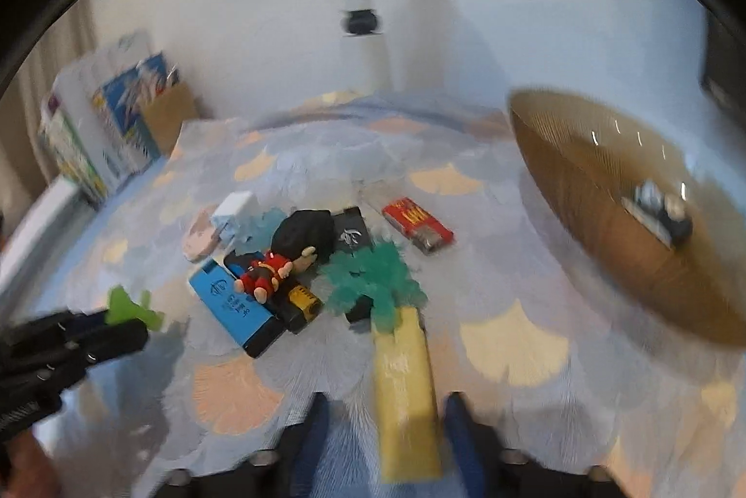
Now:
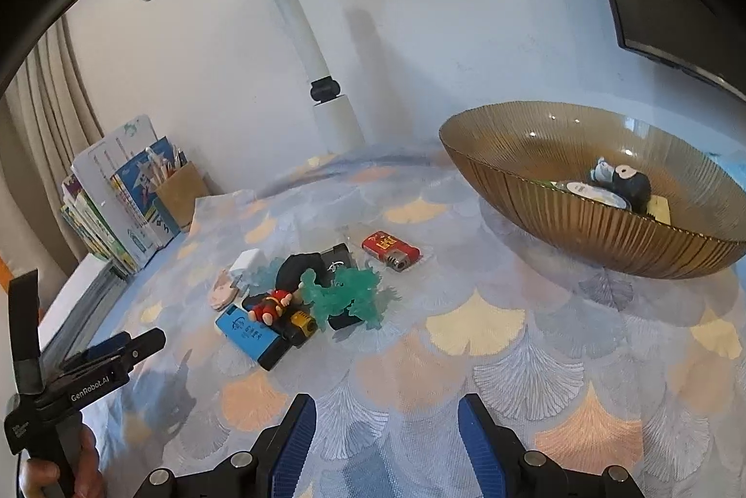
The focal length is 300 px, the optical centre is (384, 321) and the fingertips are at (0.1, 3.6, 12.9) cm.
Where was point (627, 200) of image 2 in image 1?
[670, 234]
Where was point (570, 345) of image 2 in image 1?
[607, 389]
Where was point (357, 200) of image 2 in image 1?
[378, 152]
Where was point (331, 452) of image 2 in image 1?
[339, 478]
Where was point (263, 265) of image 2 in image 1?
[256, 214]
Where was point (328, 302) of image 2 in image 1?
[340, 283]
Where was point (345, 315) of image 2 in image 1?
[361, 305]
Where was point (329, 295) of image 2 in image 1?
[342, 274]
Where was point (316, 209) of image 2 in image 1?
[326, 154]
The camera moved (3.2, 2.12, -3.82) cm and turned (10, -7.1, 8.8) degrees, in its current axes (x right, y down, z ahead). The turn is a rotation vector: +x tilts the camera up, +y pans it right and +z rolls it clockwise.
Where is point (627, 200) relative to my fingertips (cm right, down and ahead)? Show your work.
Match in image 1: (670, 234)
Lens distortion: too large to triangulate
Depth by eye ≈ 17.7 cm
Right of the camera ≈ 20.9 cm
Down from the camera ≈ -10.4 cm
Offset = (right, down, depth) - fingertips = (20.9, -10.4, 17.7) - (0.1, 3.6, 12.9) = (20.8, -14.0, 4.8) cm
Between the fingers? no
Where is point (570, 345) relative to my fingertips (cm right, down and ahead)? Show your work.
Match in image 1: (607, 389)
Lens distortion: too large to triangulate
Depth by eye ≈ 13.4 cm
Right of the camera ≈ 9.7 cm
Down from the camera ≈ 1.2 cm
Offset = (right, down, depth) - fingertips = (9.7, 1.2, 13.4) - (0.1, 3.6, 12.9) = (9.6, -2.4, 0.5) cm
Between the fingers? no
